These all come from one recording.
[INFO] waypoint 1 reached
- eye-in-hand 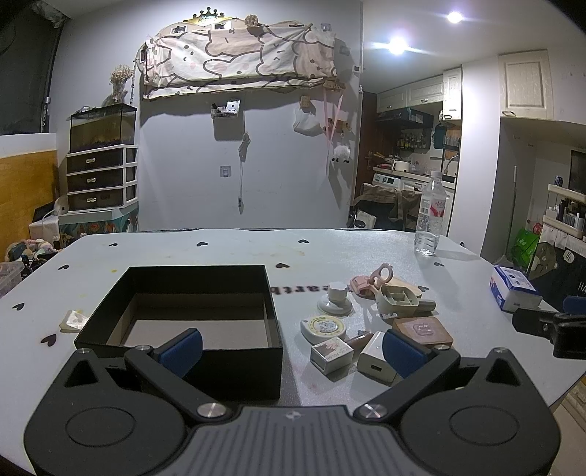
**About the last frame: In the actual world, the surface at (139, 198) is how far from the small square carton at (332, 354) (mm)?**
About 1334 mm apart.

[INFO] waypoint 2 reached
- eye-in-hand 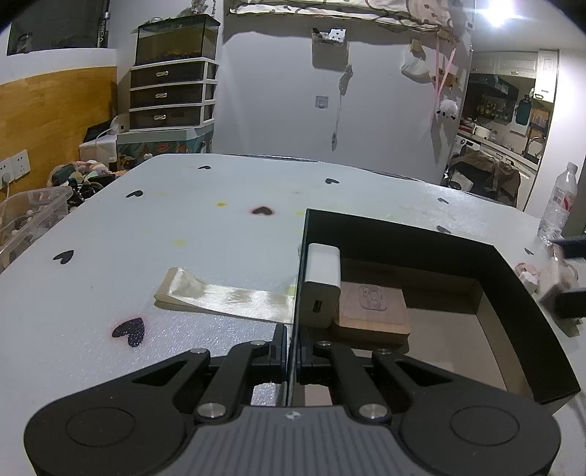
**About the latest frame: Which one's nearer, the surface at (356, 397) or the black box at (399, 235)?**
The surface at (356, 397) is in front.

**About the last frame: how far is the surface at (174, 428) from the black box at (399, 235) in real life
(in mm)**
Somewhere around 225 mm.

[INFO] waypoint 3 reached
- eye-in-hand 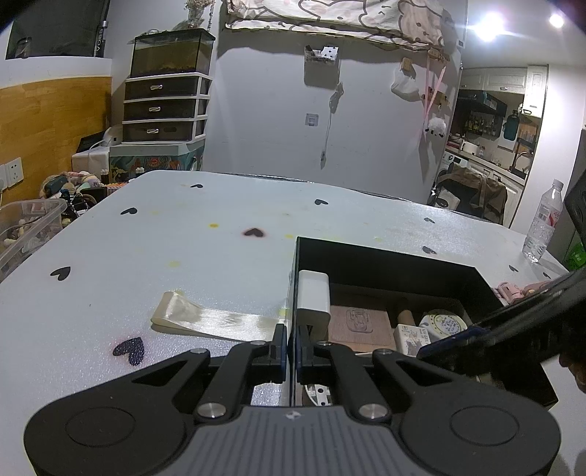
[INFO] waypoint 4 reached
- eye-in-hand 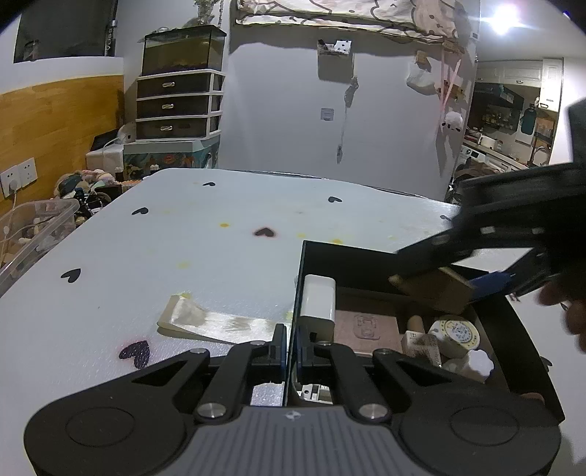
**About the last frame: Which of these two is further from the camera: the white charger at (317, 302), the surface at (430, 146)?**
It's the surface at (430, 146).

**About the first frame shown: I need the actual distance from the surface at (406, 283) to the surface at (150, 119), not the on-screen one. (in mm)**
Close to 1344 mm.

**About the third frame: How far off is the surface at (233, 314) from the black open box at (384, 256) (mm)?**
Somewhere around 149 mm.

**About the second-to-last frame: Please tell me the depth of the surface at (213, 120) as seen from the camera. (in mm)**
Roughly 1067 mm.

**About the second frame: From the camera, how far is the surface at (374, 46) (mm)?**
Depth: 835 mm.

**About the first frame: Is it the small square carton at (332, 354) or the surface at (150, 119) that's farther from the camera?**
It would be the surface at (150, 119).

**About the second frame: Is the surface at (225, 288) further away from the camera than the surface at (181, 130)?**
No

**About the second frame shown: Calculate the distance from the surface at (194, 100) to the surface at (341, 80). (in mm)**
That's roughly 610 mm.

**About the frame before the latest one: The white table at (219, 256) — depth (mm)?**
Approximately 318 mm.

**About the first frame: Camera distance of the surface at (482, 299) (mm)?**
It's roughly 450 mm from the lens.

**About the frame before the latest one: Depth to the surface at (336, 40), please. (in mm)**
Roughly 852 mm.

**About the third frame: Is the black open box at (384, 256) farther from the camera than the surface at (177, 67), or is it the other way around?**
The surface at (177, 67) is the more distant one.

